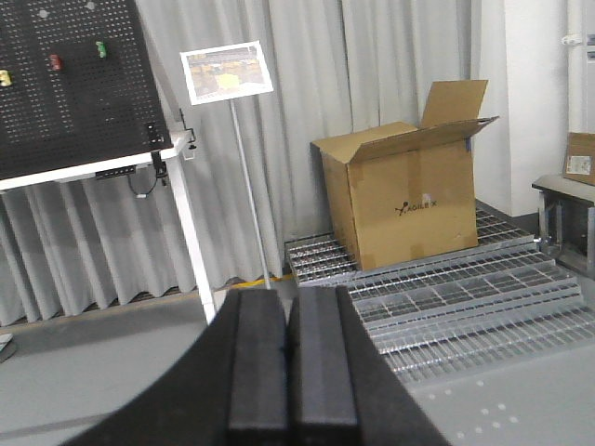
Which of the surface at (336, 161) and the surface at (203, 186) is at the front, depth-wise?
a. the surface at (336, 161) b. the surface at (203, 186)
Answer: a
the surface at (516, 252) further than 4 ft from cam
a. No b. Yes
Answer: b
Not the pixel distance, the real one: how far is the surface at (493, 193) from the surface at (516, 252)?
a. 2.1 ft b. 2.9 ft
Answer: a
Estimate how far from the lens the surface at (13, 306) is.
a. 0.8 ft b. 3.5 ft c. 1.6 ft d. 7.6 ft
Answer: d
